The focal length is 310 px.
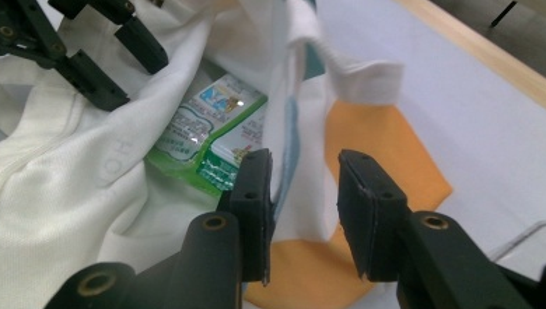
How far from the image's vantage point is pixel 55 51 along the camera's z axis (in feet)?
0.599

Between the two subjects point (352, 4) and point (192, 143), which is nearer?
point (192, 143)

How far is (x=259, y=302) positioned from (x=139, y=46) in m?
0.200

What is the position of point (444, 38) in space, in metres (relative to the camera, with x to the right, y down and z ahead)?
(0.188, -0.127, 0.328)

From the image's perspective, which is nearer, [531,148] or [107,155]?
[107,155]

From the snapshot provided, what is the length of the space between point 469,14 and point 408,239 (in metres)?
1.840

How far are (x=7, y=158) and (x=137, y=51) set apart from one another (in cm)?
11.4

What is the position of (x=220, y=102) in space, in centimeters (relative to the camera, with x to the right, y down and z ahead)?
(-4.0, -4.0, 23.5)

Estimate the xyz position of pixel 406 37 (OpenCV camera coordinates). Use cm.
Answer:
(14.6, -12.8, 32.8)

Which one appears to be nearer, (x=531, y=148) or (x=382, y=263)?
(x=382, y=263)

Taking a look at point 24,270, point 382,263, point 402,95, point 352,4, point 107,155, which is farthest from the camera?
point 352,4

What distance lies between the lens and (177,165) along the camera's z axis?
205 millimetres

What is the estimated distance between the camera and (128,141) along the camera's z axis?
0.190 meters

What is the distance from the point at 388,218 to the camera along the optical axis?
2.80 inches

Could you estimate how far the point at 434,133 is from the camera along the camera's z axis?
0.255 meters

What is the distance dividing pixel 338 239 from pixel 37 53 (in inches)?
8.26

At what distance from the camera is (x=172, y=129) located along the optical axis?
0.702ft

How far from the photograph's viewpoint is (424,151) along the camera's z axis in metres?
0.199

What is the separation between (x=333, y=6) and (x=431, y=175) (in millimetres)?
258

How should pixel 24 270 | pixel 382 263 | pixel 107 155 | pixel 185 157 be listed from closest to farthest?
pixel 382 263 < pixel 24 270 < pixel 107 155 < pixel 185 157

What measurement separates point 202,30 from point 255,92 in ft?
0.236

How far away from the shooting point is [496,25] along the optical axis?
1421mm

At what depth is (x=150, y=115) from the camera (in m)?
0.201
